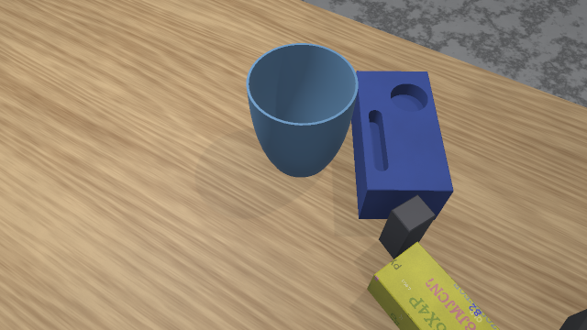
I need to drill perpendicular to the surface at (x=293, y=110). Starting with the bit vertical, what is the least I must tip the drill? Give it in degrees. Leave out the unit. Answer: 76
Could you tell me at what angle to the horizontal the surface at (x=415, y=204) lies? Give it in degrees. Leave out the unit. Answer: 0
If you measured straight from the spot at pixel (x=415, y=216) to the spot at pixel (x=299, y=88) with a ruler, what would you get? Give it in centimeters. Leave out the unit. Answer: 16.5
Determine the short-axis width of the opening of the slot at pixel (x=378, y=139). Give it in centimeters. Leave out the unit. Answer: 1.2
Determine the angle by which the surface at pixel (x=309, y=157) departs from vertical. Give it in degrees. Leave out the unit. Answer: 6
